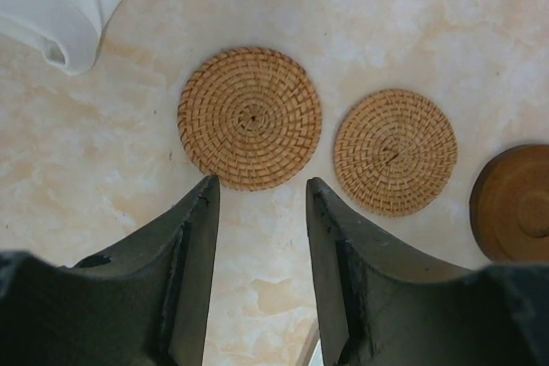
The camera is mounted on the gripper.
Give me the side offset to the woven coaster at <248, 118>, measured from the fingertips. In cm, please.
left: 1.1 centimeters
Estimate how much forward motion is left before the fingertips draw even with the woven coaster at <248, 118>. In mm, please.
120 millimeters
